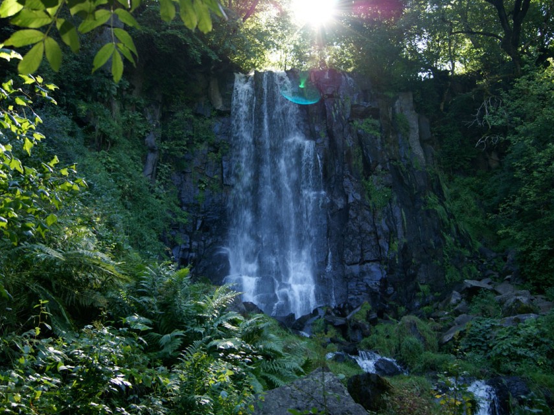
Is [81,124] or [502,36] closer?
[81,124]

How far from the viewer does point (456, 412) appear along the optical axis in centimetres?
518

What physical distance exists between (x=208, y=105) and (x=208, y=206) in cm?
480

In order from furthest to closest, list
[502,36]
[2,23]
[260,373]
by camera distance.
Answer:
[502,36], [2,23], [260,373]

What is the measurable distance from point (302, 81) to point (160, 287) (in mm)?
16706

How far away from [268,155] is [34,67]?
58.4ft

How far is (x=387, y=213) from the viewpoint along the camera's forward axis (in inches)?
733

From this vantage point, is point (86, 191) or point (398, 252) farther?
point (398, 252)

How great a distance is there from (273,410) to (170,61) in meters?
17.3

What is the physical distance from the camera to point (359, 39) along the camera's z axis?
22.2 metres

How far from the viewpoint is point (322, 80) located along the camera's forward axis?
20688 millimetres

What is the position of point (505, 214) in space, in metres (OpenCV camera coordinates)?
(8.41, 0.26, 16.21)

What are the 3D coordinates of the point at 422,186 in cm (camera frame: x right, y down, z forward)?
(657, -93, 1985)

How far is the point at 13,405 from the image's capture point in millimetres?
2640

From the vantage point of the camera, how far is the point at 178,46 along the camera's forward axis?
18.4m

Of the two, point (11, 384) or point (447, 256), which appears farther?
point (447, 256)

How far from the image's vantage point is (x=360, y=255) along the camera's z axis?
17.6 metres

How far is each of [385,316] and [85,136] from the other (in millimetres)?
11583

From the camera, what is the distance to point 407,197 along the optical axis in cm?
1934

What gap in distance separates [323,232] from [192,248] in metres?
5.38

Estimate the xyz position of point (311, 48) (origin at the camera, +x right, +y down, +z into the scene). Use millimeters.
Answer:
(1884, -8754, 24215)

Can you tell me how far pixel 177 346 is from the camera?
4831 millimetres

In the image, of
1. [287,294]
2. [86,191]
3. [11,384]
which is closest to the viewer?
[11,384]
